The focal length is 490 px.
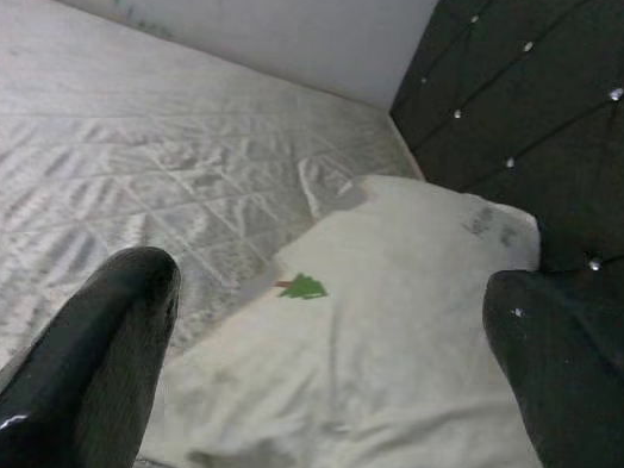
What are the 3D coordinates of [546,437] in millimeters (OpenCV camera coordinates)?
(39, 34, 81)

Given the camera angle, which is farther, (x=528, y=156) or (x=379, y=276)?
(x=528, y=156)

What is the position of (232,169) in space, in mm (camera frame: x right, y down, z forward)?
(-140, -113, 865)

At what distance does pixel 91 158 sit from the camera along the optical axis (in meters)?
0.735

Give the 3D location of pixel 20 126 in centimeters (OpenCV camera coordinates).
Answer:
(-44.3, -16.3, 73.7)

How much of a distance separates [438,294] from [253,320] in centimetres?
17.7

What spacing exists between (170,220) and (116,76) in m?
0.501

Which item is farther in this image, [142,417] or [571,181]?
[571,181]

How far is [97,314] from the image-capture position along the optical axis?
0.070 metres

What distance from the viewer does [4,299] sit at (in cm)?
47.7

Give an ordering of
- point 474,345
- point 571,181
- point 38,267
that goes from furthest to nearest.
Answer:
point 571,181 → point 38,267 → point 474,345

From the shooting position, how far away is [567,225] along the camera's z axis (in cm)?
69.9

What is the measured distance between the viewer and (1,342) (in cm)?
43.7

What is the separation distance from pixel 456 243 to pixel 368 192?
0.153 meters

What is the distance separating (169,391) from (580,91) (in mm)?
708

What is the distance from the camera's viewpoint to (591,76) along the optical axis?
2.388 feet

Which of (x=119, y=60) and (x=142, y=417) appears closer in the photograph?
(x=142, y=417)

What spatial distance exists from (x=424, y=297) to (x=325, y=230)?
15.0 centimetres

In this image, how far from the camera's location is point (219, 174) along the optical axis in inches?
32.84

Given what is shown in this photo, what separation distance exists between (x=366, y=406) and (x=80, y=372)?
333mm

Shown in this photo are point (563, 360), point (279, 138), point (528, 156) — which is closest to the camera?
point (563, 360)

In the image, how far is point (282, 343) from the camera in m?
0.404

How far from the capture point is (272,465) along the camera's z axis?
0.359 m
